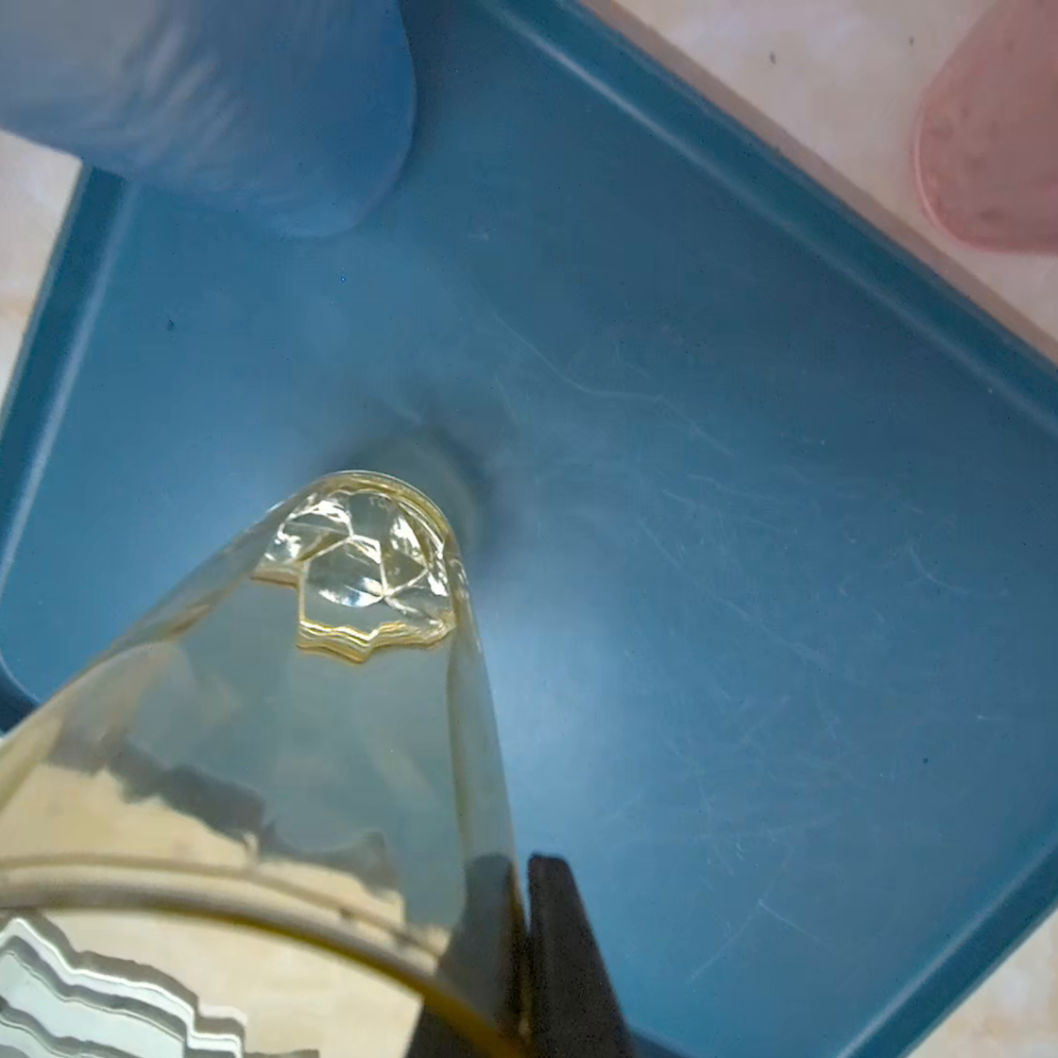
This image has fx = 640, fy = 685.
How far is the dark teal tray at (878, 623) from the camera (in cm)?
21.0
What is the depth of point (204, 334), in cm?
19.4
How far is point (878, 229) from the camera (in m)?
0.19
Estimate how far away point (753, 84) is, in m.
0.18
